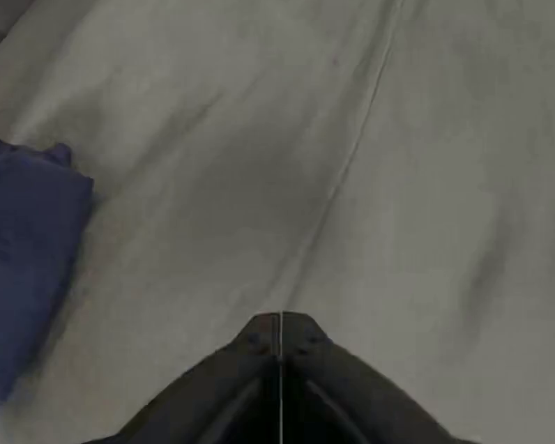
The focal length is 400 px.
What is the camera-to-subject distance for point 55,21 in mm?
421

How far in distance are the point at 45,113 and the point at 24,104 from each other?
5.2cm

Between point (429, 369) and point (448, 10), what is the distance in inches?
9.77

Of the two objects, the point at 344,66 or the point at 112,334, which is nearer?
the point at 112,334

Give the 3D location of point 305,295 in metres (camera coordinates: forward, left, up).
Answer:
(0.206, -0.014, -0.038)

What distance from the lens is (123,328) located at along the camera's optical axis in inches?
8.85

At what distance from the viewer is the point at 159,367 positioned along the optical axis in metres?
0.210

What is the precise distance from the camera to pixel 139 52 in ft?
1.072

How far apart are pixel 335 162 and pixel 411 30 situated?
0.122 meters

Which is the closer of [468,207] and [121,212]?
[468,207]

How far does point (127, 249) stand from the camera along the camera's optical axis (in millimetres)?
246

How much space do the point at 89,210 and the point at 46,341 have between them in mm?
98

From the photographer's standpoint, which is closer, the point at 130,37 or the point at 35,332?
the point at 35,332

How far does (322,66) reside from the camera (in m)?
0.260

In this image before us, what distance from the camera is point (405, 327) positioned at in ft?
0.608

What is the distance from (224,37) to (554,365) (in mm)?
323

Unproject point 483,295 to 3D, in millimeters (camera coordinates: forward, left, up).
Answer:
(179, -101, -39)

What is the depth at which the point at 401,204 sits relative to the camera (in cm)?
20.8

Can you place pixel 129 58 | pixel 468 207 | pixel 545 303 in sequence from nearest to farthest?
pixel 545 303 → pixel 468 207 → pixel 129 58

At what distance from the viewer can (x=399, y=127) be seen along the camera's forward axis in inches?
8.88

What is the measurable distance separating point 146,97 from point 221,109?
7.5cm

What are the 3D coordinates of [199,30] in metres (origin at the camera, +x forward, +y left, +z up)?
(0.316, 0.070, 0.167)

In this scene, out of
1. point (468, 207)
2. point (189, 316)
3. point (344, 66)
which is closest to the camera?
point (468, 207)
